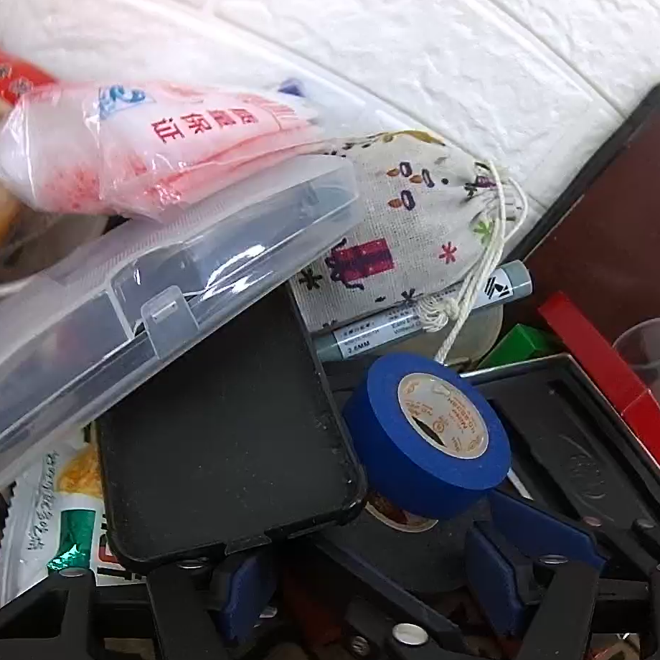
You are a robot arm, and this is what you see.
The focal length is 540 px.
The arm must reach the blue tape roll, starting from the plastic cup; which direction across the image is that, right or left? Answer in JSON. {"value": "left"}
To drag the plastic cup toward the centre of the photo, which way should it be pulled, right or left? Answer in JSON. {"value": "left"}
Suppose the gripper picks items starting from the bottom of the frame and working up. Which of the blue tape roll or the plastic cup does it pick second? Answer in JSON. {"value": "the plastic cup"}
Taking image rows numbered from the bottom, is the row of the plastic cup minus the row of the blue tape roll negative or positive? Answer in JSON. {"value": "positive"}
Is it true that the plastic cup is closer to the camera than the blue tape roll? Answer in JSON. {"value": "no"}
